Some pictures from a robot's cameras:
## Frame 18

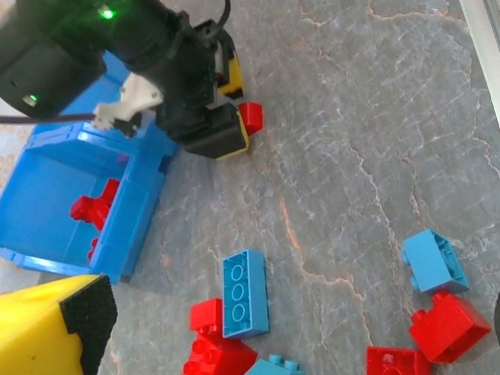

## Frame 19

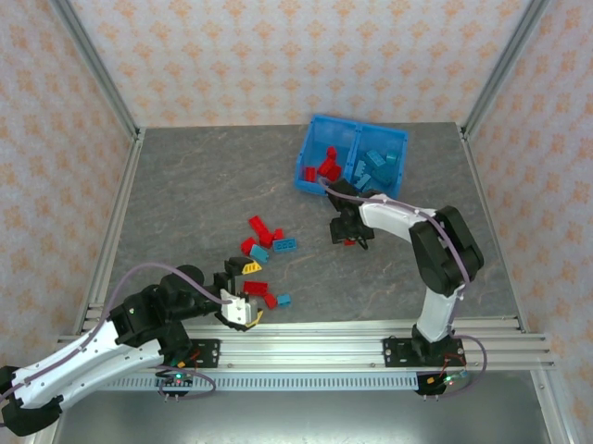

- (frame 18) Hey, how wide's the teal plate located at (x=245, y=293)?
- 39 mm
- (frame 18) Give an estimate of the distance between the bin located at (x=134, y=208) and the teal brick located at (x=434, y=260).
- 353 mm
